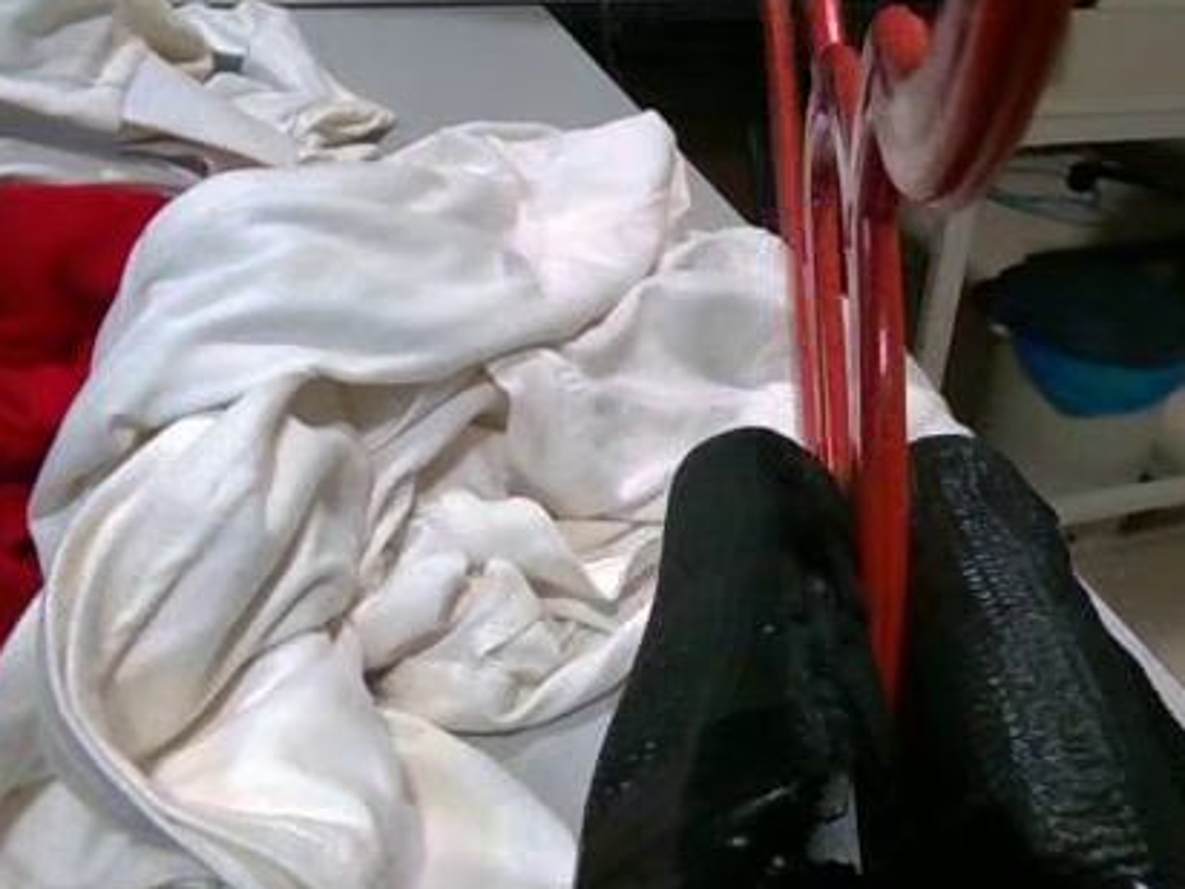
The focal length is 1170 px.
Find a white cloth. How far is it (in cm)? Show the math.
Location: (349, 493)
Endpoints: (51, 455), (596, 697)
Apparent size = √((596 - 51)² + (697 - 455)²) = 596 px
Actual size ≈ 12.6 cm
Depth = focal length · actual size / apparent size = 1170 · 12.6 / 596 = 24.7 cm
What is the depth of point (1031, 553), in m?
0.072
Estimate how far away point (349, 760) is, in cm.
21.2
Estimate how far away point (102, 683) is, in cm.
19.6
